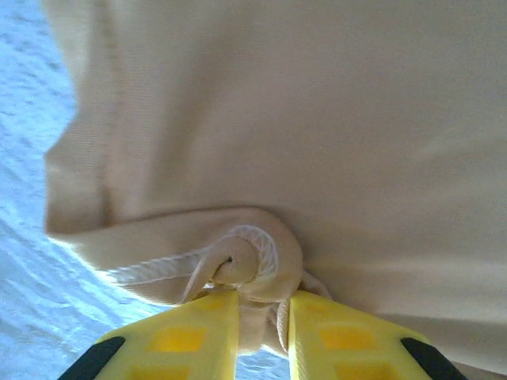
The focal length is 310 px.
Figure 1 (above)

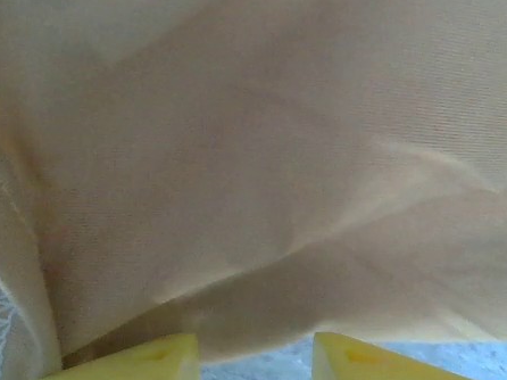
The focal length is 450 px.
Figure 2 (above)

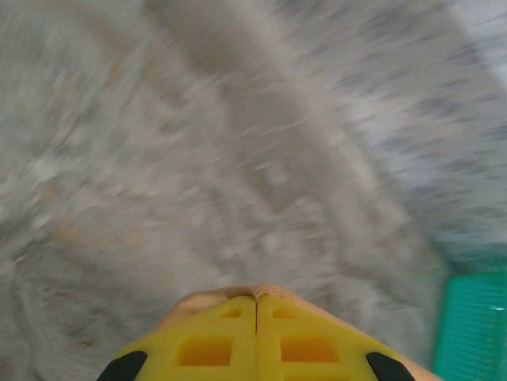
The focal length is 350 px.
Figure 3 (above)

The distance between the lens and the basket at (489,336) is 0.553 m.
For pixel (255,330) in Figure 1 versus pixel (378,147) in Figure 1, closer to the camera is pixel (378,147) in Figure 1.
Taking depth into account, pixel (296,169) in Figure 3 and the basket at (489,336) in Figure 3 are 0.450 m apart.
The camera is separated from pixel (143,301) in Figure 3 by 0.256 m.
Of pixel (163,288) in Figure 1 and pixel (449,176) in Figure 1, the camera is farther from pixel (163,288) in Figure 1.
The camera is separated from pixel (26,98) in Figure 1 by 0.091 m.
